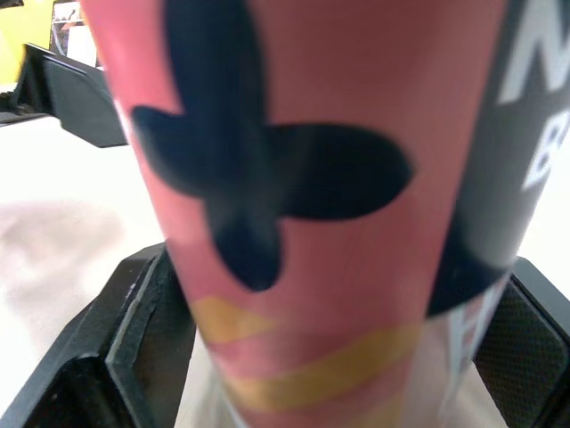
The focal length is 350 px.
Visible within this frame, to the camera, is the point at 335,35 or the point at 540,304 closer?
the point at 335,35

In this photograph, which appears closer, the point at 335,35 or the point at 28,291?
the point at 335,35

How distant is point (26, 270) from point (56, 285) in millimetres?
26

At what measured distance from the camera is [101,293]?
0.207 ft

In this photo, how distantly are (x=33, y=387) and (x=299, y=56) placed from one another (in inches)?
2.39

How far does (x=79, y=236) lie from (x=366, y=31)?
0.190 m

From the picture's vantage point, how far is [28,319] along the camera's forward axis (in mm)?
131

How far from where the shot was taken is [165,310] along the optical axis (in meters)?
0.066

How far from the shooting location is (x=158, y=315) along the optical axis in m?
0.063

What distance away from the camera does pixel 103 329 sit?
5.7 centimetres

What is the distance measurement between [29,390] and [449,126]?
0.070 m

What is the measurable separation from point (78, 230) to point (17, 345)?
0.081m

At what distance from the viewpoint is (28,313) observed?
0.439 ft

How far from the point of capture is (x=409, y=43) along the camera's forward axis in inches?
1.46

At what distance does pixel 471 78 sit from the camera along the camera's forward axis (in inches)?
1.59

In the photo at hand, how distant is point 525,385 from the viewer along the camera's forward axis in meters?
0.063

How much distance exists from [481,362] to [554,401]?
1.7 centimetres

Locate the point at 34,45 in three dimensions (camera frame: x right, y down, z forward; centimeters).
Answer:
(-8.5, -5.8, 11.9)

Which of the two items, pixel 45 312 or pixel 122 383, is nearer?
pixel 122 383

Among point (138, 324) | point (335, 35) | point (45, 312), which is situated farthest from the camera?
point (45, 312)

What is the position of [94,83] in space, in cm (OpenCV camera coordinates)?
(-6.4, -4.4, 11.8)

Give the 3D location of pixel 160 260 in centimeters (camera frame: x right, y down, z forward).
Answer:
(-2.4, 0.9, 6.9)

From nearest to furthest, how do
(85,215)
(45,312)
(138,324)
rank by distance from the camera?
(138,324)
(45,312)
(85,215)
